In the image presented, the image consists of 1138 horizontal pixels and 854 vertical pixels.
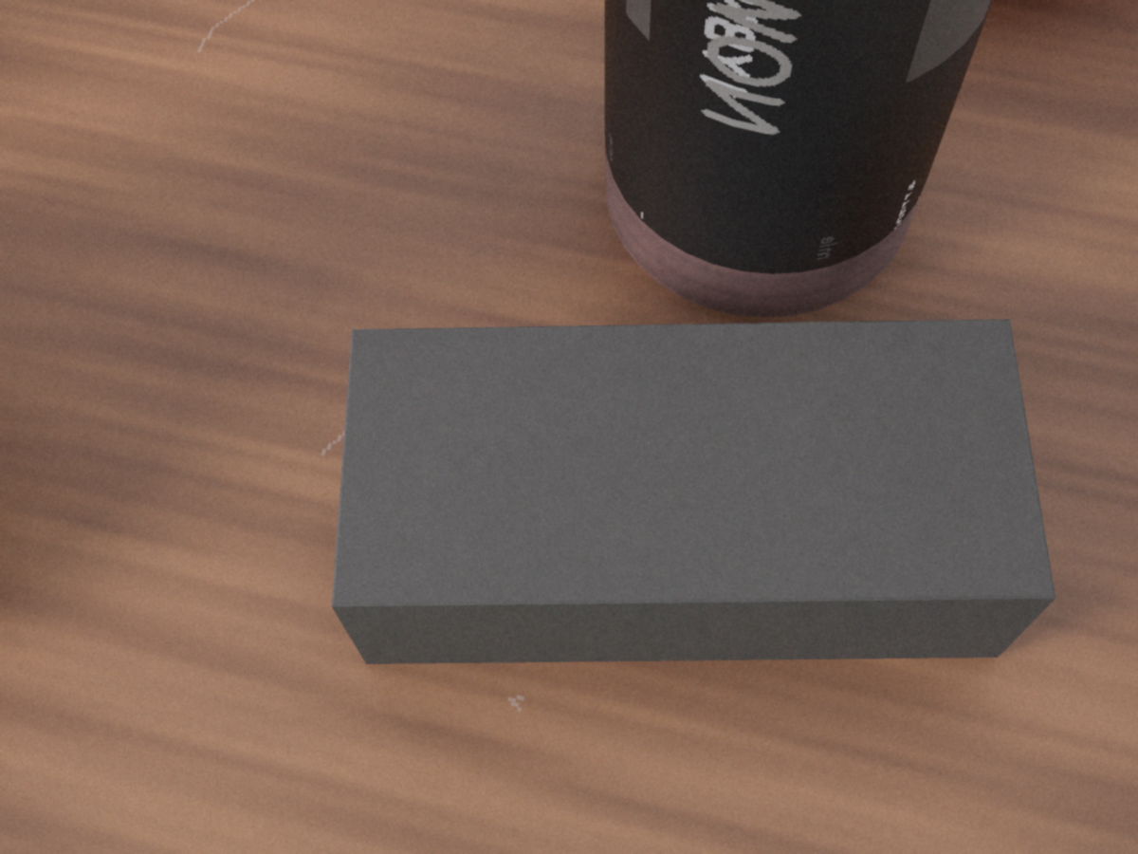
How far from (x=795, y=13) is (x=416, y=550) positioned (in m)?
0.088

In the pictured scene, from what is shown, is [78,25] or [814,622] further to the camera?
[78,25]

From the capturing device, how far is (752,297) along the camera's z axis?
235 millimetres

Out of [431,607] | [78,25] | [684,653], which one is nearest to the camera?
[431,607]

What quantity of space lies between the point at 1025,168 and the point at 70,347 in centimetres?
17.9

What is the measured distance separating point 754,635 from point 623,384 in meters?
0.042

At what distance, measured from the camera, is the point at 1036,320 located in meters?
0.240

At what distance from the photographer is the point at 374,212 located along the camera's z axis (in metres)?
0.253

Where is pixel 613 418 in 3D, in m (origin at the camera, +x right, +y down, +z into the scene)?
(0.007, -0.001, 0.199)

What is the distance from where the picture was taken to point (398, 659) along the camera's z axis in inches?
8.40

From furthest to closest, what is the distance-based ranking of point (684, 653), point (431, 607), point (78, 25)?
point (78, 25) > point (684, 653) > point (431, 607)

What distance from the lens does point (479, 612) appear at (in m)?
0.191

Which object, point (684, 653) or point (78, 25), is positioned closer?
point (684, 653)

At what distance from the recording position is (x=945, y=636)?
20.3cm

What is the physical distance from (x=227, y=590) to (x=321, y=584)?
0.051ft

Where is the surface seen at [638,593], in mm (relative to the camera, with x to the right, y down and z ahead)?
(10, 23, 187)

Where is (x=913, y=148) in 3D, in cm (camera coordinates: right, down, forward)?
(5.3, -4.3, 20.7)

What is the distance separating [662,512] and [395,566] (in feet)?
0.126

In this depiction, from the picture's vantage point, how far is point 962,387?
7.86 inches

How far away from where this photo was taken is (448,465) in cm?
19.6

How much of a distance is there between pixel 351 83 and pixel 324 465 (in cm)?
8.2

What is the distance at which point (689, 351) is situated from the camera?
20.3 cm
